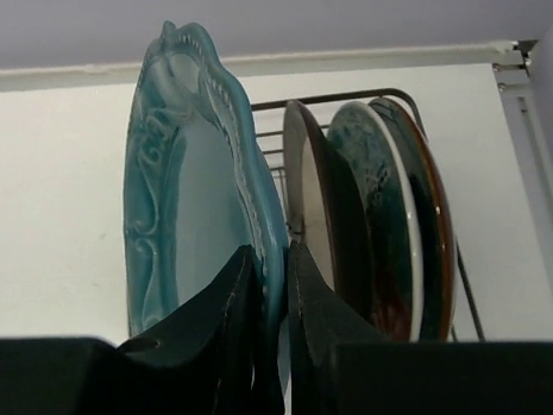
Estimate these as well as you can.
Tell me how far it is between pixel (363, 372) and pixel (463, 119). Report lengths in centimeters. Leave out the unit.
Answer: 54.2
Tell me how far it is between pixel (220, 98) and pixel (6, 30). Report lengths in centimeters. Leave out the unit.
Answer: 49.9
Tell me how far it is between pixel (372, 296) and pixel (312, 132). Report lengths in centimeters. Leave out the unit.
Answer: 10.6
